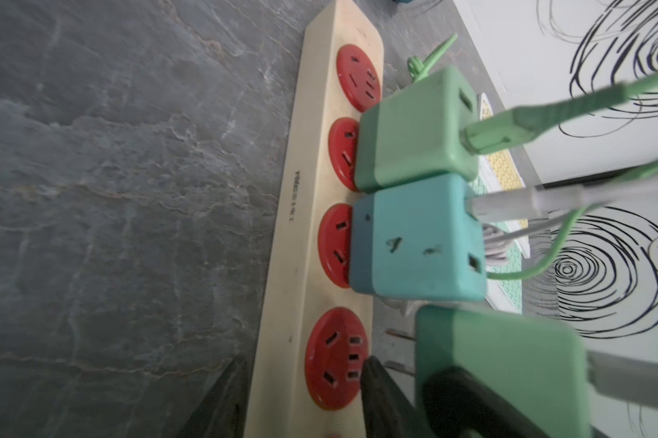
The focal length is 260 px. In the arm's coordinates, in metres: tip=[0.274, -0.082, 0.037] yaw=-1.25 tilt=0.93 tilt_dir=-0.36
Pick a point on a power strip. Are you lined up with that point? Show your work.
Power strip: pixel (294, 232)
Going straight down, the gripper lands at: (301, 362)
Error right in the image ≈ 0.004 m
Error up in the image ≈ 0.048 m
Image right, in the arm's axes = (cos(yaw), sin(yaw)) = (cos(-1.25), sin(-1.25)) = (0.315, -0.949)
Image up, in the arm's axes = (-sin(yaw), cos(yaw)) = (0.949, 0.315)
Move = error right × image right + error up × image up = 0.004 × (0.315, -0.949) + 0.048 × (0.949, 0.315) = (0.047, 0.011) m
New position = tip + move = (0.274, -0.082) + (0.047, 0.011) = (0.321, -0.071) m
Length of the move = √(0.047² + 0.011²) = 0.048 m
Lined up (within 0.02 m)? 0.048 ≥ 0.02, so no
